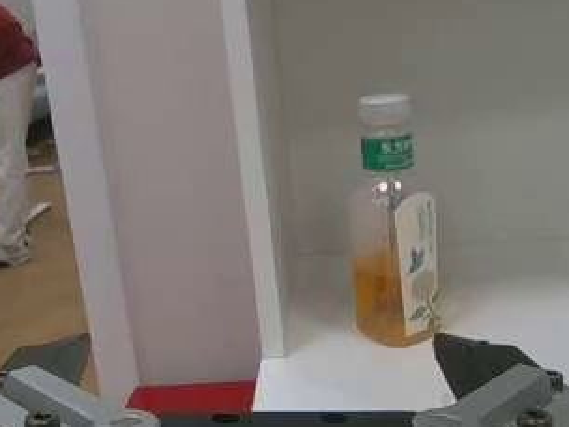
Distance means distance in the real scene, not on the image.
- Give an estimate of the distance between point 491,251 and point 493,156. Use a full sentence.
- The direct distance between point 491,251 and point 493,156 works out to 10.1cm.
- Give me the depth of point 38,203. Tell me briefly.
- Along the camera's viewing axis, point 38,203 is 408.5cm out.
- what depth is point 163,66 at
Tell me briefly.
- The z-distance from the camera to point 163,66 is 79.5cm.
